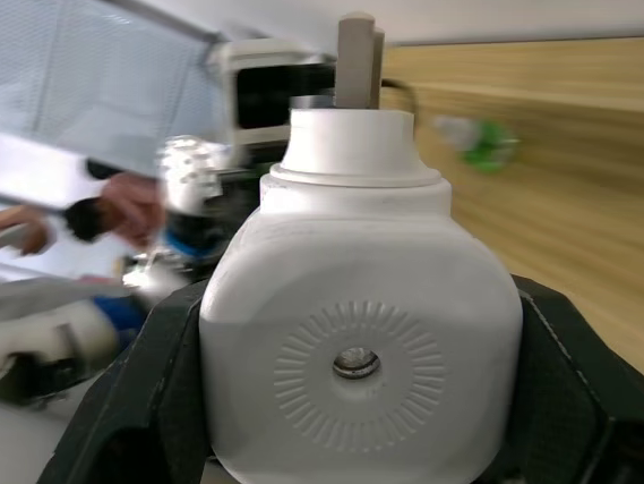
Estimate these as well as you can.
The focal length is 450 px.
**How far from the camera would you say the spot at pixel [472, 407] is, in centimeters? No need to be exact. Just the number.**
8

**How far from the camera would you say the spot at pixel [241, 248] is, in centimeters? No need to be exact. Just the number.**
7

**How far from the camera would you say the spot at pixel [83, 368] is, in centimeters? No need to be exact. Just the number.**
33

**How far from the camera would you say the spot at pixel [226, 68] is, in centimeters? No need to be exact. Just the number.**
25

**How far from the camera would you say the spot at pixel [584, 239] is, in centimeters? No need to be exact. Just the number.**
32

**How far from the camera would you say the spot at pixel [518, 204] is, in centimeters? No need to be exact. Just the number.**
38

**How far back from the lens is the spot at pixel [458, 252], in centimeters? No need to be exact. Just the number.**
7

